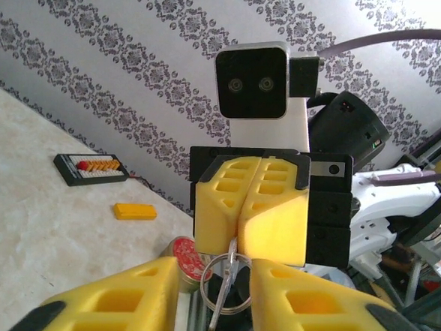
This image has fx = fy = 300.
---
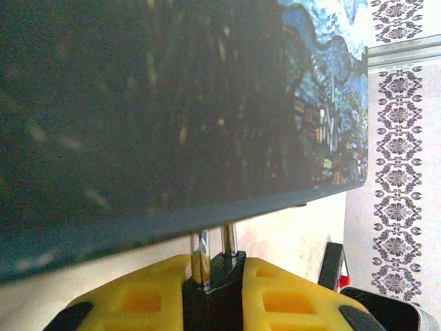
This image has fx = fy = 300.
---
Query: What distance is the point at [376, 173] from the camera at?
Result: 551 mm
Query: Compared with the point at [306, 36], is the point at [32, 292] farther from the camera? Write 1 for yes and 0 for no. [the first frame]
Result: 0
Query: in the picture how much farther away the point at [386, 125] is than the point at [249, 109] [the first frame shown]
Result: 512 mm
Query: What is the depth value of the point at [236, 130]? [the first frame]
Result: 198 mm
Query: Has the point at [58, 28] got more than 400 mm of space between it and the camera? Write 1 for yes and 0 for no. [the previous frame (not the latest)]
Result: 1
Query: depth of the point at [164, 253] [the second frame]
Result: 135 mm
